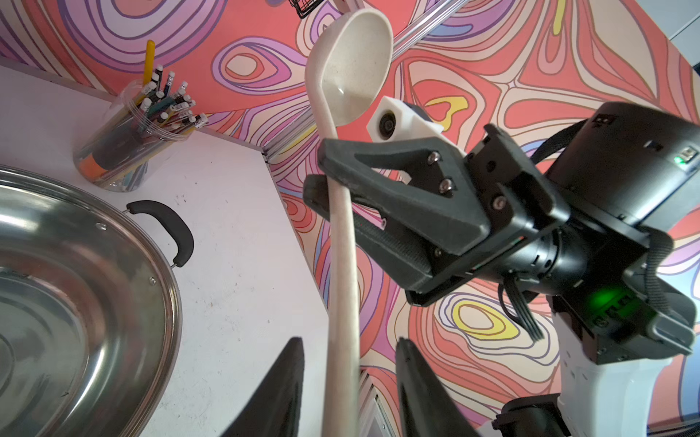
What's the distance to point (401,254) from the camera position? I'd say 5.3 in.
What is the true 3D distance from point (477,135) to point (141,196)? The distance is about 28.7 in.
Do you think point (394,334) or point (141,196) is closer to the camera? Point (141,196) is in front.
Q: distance between point (518,274) and point (394,334)? They're about 23.7 in apart.
Point (517,339) or point (421,20): which one is farther away from the camera? The more distant is point (421,20).
Tell me how far into the scene point (477,135) sits, measured from the camera. Depth: 24.8 in.
